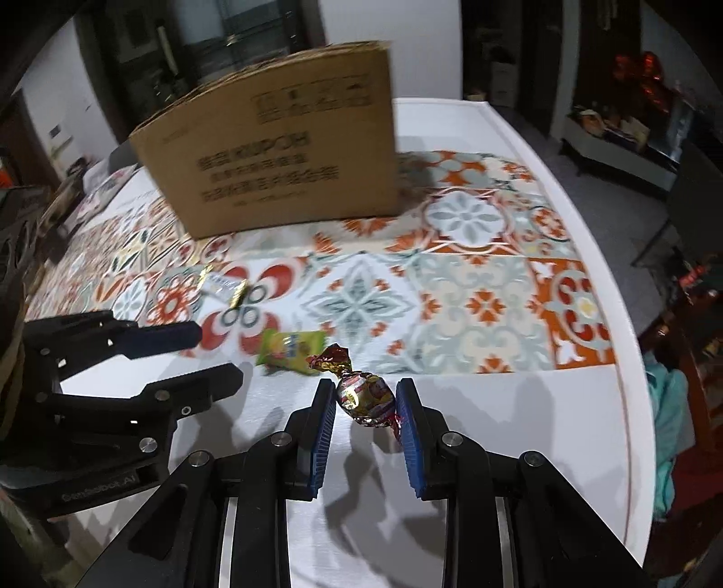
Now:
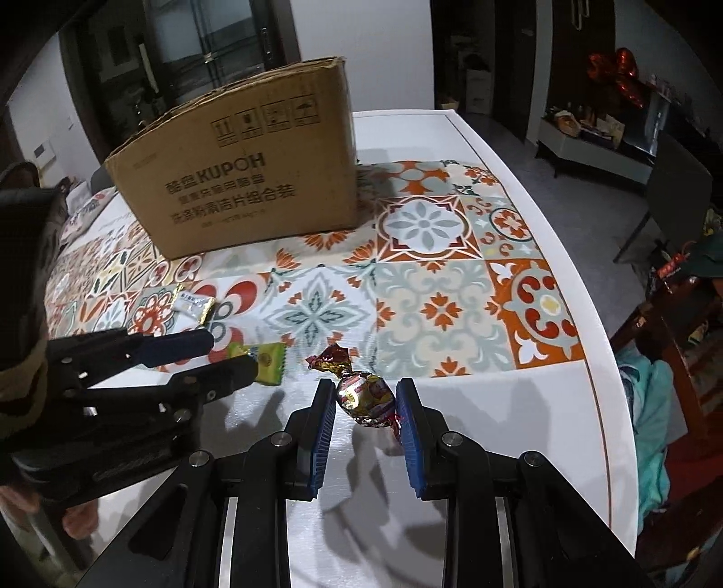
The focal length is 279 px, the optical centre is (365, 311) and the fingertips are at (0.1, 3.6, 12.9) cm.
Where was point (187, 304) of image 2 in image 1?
[216, 286]
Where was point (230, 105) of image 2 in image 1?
[273, 80]
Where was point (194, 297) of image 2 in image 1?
[224, 279]
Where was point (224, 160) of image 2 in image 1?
[264, 137]
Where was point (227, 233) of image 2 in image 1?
[261, 213]
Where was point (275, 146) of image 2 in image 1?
[322, 125]
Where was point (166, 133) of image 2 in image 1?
[199, 107]
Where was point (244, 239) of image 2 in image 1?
[279, 220]
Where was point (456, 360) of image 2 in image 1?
[499, 357]
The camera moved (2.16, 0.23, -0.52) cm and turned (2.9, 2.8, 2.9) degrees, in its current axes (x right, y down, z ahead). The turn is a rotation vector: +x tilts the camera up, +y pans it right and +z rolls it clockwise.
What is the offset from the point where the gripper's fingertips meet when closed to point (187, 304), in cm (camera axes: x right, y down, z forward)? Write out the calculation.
In image 1: (216, 286)
Lens distortion: too large to triangulate
Depth ≈ 21.2 cm
Right of the camera ≈ -15.9 cm
Down from the camera ≈ -0.6 cm
From the fingertips = (right, down, depth) − fingertips = (-15.9, -0.6, 21.2) − (0.1, 3.6, 12.9) = (-16.0, -4.2, 8.3) cm
Would closing now pinch that exact spot? no
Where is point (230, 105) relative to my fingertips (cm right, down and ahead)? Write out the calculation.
In image 1: (273, 80)
Lens distortion: too large to triangulate
Depth ≈ 13.9 cm
Right of the camera ≈ -9.6 cm
Down from the camera ≈ -14.6 cm
From the fingertips = (right, down, depth) − fingertips = (-9.6, -14.6, 13.9) − (0.1, 3.6, 12.9) = (-9.7, -18.2, 1.0) cm
Would closing now pinch that exact spot? no
